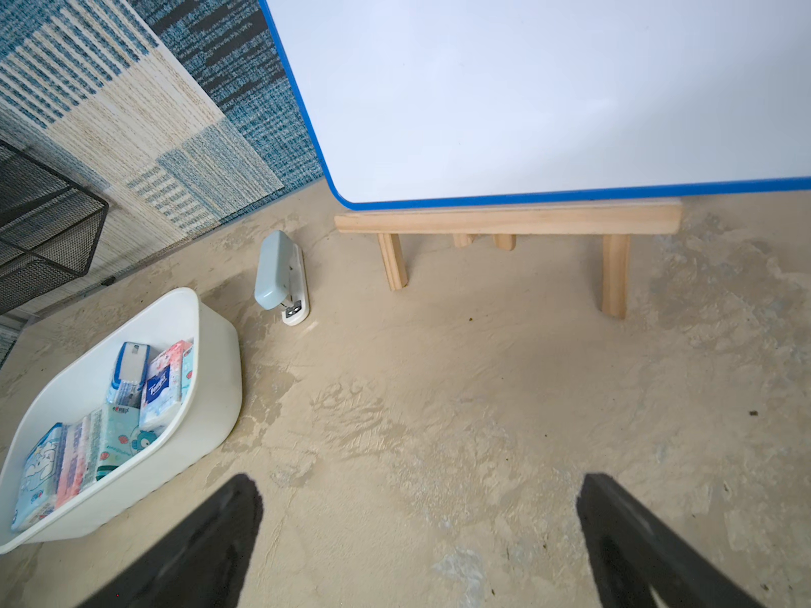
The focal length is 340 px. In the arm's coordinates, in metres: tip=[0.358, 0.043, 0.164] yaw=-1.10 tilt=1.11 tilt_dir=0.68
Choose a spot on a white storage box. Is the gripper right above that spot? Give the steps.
White storage box: pixel (176, 319)
Going straight down, the gripper lands at: (513, 529)
Gap right in the picture ≈ -0.330 m
Gap up in the picture ≈ 0.183 m
Picture right, in the arm's axes = (cos(yaw), sin(yaw)) = (cos(-1.10), sin(-1.10)) = (0.454, -0.891)
Picture up, in the arm's axes = (-sin(yaw), cos(yaw)) = (0.891, 0.454)
Move = gap right · picture right + gap up · picture up = -0.330 · (0.454, -0.891) + 0.183 · (0.891, 0.454) = (0.013, 0.377) m
Target = tip + move = (0.358, 0.043) + (0.013, 0.377) = (0.371, 0.420) m
Distance to move = √(0.013² + 0.377²) = 0.377 m
Lined up (within 0.02 m)? 0.377 ≥ 0.02, so no
